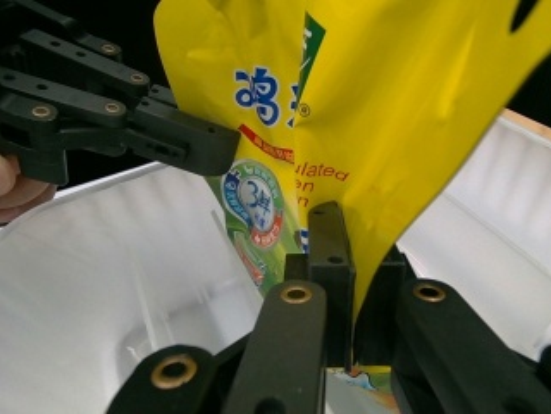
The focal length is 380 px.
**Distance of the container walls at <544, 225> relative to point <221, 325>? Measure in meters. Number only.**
0.180

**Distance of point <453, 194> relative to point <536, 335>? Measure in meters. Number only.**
0.090

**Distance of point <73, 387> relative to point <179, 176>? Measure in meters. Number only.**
0.101

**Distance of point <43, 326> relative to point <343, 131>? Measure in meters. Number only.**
0.148

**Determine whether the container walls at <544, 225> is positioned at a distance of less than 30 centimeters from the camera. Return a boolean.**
true

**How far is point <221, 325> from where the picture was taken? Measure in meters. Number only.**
0.218

